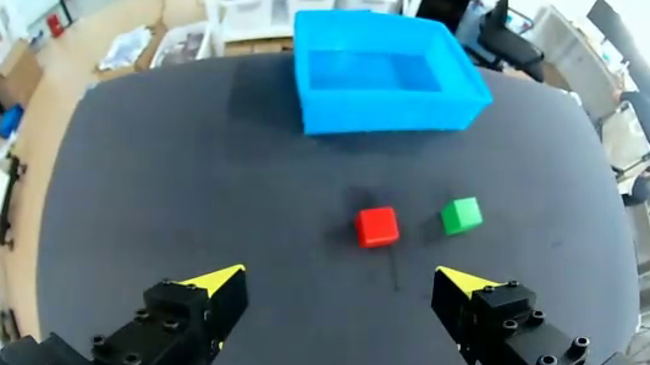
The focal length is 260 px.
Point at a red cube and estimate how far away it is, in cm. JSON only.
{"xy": [375, 226], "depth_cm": 22.4}
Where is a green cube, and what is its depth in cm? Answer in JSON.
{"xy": [463, 214], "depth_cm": 24.1}
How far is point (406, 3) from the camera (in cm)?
125.9
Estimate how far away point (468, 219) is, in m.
0.239
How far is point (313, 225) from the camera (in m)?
0.245
